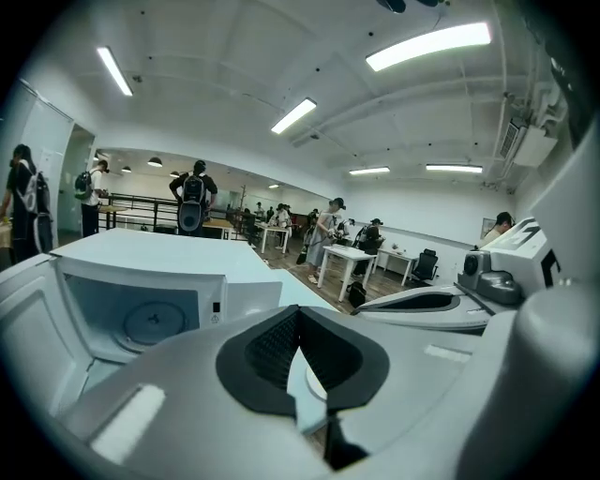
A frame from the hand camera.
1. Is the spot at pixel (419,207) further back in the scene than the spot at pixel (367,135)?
yes
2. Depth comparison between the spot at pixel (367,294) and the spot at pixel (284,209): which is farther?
spot at pixel (284,209)
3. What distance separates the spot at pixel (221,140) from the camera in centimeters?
277
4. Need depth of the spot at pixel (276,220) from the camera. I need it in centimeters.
437
